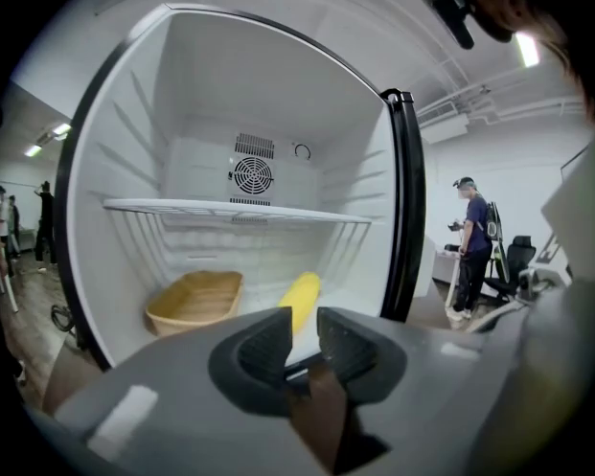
Find the distance between the round fan grille @ column 251, row 174 and pixel column 231, row 238. Answer in centimetres. Return JSON.
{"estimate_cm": 14.3}
